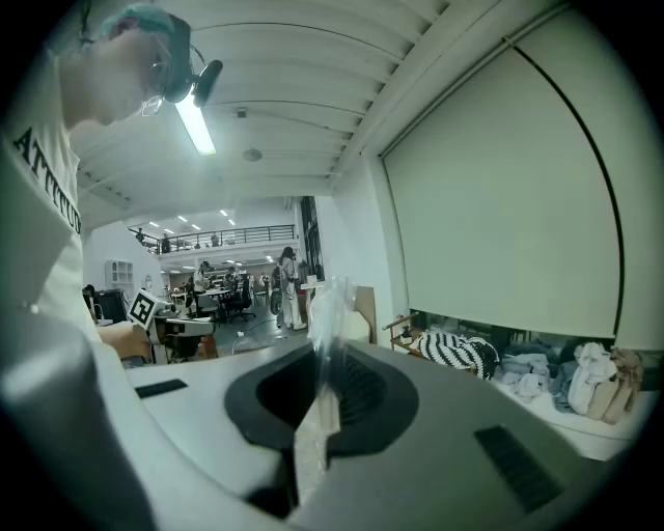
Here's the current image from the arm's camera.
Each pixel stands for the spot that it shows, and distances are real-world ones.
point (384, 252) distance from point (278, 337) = 2.20 metres
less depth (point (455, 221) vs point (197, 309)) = Point (455, 221)
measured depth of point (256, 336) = 2.54 metres
